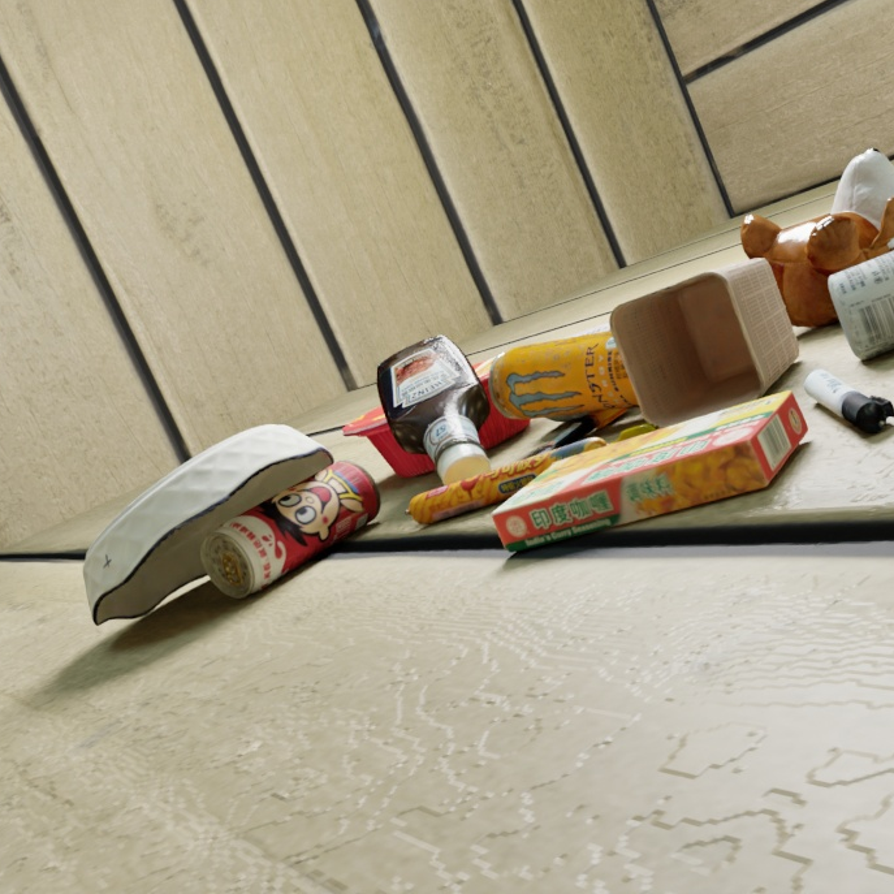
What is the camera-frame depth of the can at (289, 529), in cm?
86.4
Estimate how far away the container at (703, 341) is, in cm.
82.0
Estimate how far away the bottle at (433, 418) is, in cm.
91.3
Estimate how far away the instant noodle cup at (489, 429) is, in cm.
108.5
